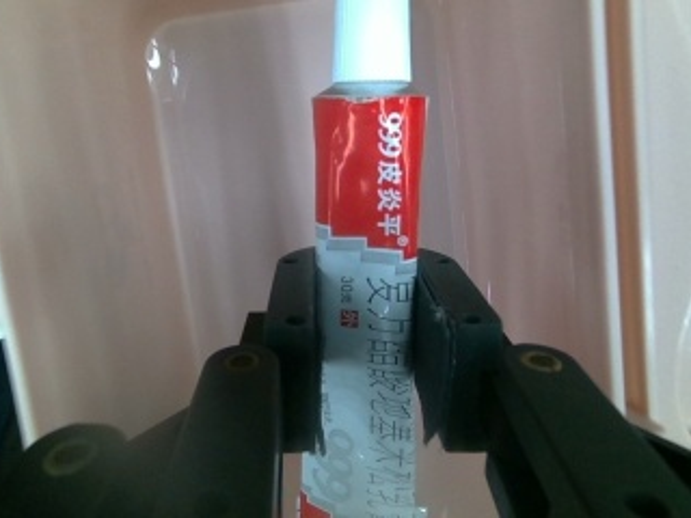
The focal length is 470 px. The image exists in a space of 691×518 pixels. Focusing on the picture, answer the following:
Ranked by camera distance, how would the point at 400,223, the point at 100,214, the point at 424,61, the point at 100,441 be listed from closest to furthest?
the point at 100,441
the point at 400,223
the point at 100,214
the point at 424,61

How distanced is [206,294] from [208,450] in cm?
20.1

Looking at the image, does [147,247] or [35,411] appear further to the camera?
[147,247]

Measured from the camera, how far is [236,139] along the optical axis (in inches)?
9.28

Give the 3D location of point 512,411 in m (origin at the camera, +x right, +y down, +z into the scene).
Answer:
(0.024, 0.022, 0.068)

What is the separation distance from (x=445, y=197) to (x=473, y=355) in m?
0.17

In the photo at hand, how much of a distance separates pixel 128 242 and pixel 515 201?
184 millimetres

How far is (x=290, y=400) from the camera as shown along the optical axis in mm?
78

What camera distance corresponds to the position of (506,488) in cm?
7.0

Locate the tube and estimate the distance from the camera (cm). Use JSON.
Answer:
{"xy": [370, 162], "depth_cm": 8.6}

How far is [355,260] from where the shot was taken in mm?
90

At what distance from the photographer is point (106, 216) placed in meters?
0.18

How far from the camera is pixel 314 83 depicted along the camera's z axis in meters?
0.23

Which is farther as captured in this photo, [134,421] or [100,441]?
[134,421]

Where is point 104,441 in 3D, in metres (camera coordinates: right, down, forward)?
(-0.031, 0.024, 0.059)

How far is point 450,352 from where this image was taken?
77mm

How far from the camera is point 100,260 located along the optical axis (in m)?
0.17

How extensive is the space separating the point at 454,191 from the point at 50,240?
0.590 ft
